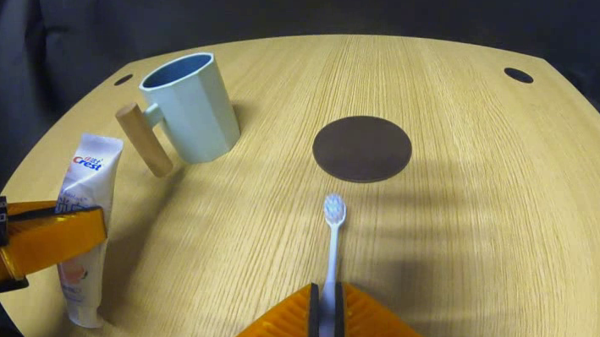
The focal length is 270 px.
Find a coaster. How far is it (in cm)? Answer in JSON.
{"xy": [363, 149], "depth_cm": 24.9}
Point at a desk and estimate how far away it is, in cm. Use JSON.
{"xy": [498, 215], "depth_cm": 18.1}
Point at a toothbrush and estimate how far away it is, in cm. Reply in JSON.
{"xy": [332, 240], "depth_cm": 17.4}
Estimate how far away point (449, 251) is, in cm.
16.8
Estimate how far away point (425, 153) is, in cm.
23.8
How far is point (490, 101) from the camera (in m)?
0.288
